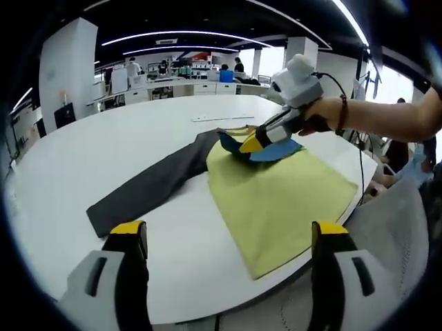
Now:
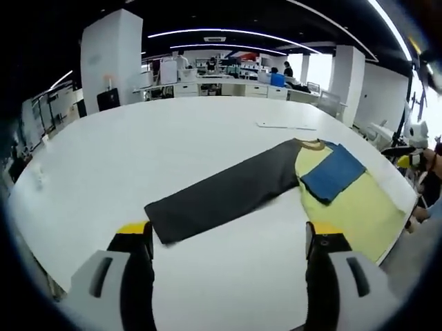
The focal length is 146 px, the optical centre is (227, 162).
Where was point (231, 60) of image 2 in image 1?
[182, 61]
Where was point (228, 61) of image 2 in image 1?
[179, 63]
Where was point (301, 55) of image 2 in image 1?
[253, 50]
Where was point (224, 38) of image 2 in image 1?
[175, 40]
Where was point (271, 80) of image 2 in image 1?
[220, 77]
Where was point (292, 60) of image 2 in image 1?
[243, 55]
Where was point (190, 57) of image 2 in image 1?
[143, 62]
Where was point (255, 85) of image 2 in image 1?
[204, 84]
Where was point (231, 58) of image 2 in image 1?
[182, 60]
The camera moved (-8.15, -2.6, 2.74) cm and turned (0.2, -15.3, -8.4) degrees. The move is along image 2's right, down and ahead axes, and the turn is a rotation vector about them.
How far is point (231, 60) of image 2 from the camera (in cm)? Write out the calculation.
Same point in image 1: (182, 61)
Lens distortion: too large to triangulate
Depth: about 484.4 cm
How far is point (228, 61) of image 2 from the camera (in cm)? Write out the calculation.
Same point in image 1: (179, 63)
Lens distortion: too large to triangulate
Depth: about 489.2 cm
